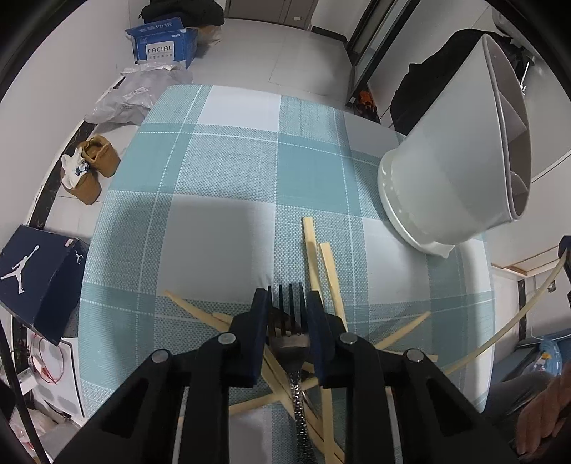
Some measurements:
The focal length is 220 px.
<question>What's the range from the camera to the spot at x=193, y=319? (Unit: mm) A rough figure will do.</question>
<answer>118</answer>
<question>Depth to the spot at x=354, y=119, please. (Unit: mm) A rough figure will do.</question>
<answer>211</answer>
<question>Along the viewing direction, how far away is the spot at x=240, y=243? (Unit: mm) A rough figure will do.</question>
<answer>140</answer>
